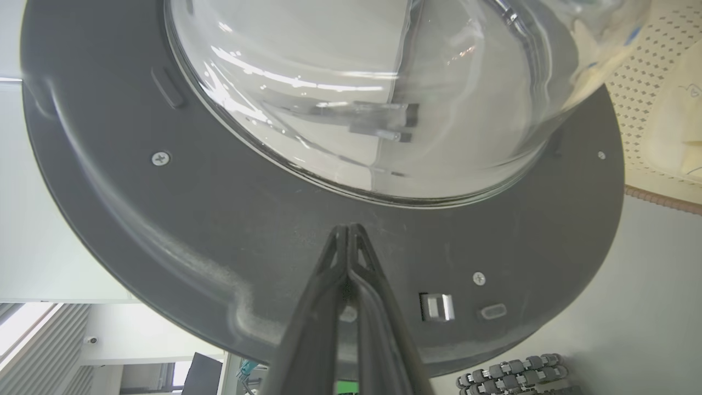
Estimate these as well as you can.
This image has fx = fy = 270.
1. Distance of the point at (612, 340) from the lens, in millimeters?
I'd say 425 millimeters.
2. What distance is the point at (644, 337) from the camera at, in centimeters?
Its depth is about 38.7 centimeters.
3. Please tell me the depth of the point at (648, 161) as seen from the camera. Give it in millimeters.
It's roughly 334 millimeters from the lens.
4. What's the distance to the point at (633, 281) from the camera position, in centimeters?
Its depth is about 41.6 centimeters.
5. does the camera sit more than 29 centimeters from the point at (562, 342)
yes
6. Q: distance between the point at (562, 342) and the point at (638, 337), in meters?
My estimate is 0.125 meters.
